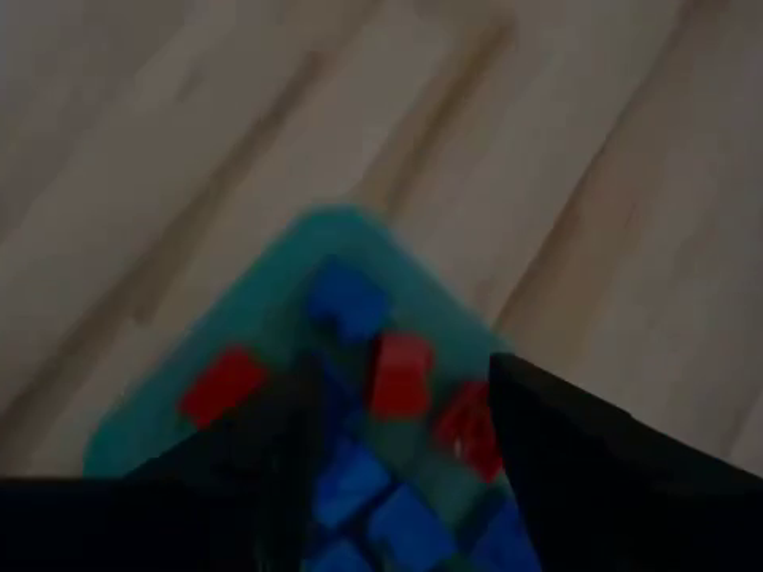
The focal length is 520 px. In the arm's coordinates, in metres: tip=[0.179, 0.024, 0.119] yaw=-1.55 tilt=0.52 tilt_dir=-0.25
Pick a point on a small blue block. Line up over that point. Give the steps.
Small blue block: pixel (350, 302)
Going straight down, the gripper lands at: (350, 374)
Offset right in the image ≈ -0.002 m
Offset up in the image ≈ 0.028 m
Image right, in the arm's axes = (cos(yaw), sin(yaw)) = (cos(-1.55), sin(-1.55)) = (0.021, -1.000)
Image up, in the arm's axes = (-sin(yaw), cos(yaw)) = (1.000, 0.021)
Move = offset right × image right + offset up × image up = -0.002 × (0.021, -1.000) + 0.028 × (1.000, 0.021) = (0.028, 0.003) m
Goal = tip + move = (0.179, 0.024) + (0.028, 0.003) = (0.207, 0.027) m
Distance to move = √(0.028² + 0.003²) = 0.028 m
Already lined up (within 0.02 m)? 0.028 ≥ 0.02, so no
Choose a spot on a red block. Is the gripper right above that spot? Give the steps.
Red block: pixel (232, 375)
Going straight down, the gripper lands at: (350, 374)
Offset right in the image ≈ -0.048 m
Offset up in the image ≈ 0.000 m
Image right, in the arm's axes = (cos(yaw), sin(yaw)) = (cos(-1.55), sin(-1.55)) = (0.021, -1.000)
Image up, in the arm's axes = (-sin(yaw), cos(yaw)) = (1.000, 0.021)
Move = offset right × image right + offset up × image up = -0.048 × (0.021, -1.000) + 0.000 × (1.000, 0.021) = (-0.001, 0.048) m
Goal = tip + move = (0.179, 0.024) + (-0.001, 0.048) = (0.178, 0.072) m
Distance to move = √((-0.001)² + 0.048²) = 0.048 m
Lined up (within 0.02 m)? 0.048 ≥ 0.02, so no
